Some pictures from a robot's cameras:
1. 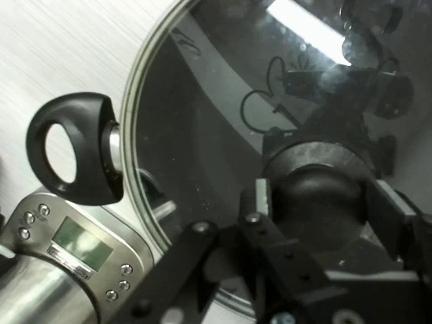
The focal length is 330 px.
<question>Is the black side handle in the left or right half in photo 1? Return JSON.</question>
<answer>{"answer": "left"}</answer>
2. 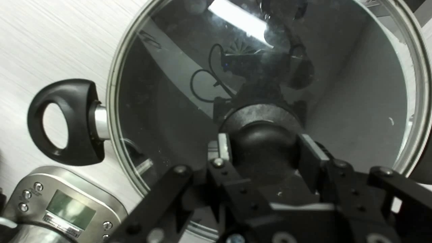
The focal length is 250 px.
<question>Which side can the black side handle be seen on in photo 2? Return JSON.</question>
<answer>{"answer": "left"}</answer>
